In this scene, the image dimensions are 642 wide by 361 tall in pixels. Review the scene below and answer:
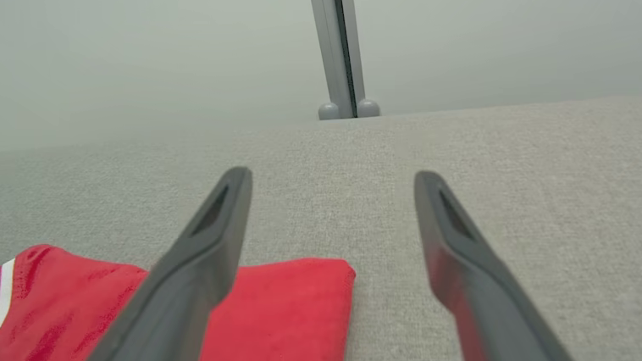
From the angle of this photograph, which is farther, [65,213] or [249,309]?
[65,213]

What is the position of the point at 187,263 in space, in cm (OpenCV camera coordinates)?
(-2.5, 1.6, 7.9)

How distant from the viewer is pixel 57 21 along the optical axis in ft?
2.375

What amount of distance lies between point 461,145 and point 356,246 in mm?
149

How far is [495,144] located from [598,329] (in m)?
0.183

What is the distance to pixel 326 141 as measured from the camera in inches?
16.20

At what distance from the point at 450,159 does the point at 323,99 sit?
0.423m

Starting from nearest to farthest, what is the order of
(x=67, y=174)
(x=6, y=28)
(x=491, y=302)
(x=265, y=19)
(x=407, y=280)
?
(x=491, y=302) → (x=407, y=280) → (x=67, y=174) → (x=265, y=19) → (x=6, y=28)

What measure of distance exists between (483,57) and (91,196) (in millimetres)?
570

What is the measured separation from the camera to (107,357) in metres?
0.062

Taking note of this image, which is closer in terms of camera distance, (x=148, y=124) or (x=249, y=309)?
(x=249, y=309)

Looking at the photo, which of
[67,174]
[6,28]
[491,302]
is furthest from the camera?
[6,28]

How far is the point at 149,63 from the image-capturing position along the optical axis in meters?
0.743

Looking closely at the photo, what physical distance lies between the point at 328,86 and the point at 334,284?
534 mm

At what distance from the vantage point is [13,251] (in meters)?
0.344

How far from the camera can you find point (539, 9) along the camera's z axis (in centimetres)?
57.8

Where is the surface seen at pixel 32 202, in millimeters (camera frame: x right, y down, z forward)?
(-277, 21, 406)

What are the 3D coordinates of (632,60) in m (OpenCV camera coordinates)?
(0.476, -0.183, 0.596)

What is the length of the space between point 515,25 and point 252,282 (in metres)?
0.570

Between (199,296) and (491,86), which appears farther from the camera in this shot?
(491,86)

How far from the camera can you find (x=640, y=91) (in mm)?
619

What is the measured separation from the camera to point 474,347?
0.071 m

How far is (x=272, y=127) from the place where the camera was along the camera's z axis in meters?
0.454
